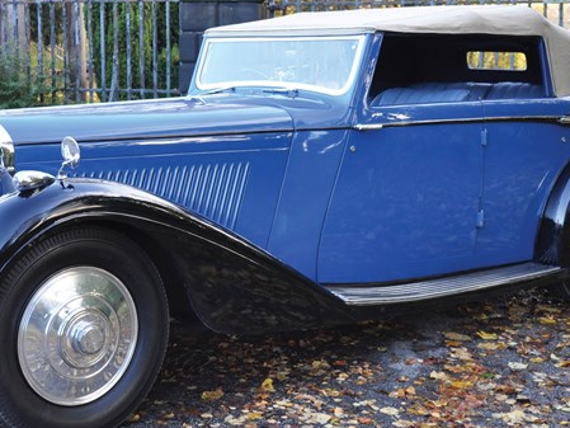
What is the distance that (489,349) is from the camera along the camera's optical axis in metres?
5.19

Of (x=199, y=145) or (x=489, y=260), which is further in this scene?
(x=489, y=260)

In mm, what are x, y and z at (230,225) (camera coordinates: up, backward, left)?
(-55, -4637, 263)

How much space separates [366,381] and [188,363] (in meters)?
0.91

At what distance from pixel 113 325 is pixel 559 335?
2.72 meters

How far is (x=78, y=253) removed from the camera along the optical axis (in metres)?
3.77

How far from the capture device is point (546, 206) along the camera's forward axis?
5.70 meters

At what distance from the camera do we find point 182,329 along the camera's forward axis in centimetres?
438

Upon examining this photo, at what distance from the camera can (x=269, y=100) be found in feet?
16.3

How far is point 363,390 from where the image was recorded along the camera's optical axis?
14.9ft

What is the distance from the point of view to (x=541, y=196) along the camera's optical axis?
568 cm

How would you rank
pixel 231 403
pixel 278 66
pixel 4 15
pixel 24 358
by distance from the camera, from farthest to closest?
pixel 4 15, pixel 278 66, pixel 231 403, pixel 24 358

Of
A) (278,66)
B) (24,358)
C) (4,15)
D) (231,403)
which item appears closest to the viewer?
(24,358)

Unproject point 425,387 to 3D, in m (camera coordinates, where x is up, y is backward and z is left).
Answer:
(-0.82, -4.60, -0.67)

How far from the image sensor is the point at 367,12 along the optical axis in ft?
18.0

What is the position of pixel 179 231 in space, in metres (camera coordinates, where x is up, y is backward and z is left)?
(-0.07, -3.96, 0.43)

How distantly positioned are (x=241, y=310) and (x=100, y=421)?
2.58 feet

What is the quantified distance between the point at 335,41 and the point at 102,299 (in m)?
1.95

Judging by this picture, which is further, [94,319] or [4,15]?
[4,15]

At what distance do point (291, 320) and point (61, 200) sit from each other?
1.28 m

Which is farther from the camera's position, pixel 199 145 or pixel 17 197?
pixel 199 145

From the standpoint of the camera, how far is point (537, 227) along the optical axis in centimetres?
570

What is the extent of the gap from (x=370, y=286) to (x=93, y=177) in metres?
1.58
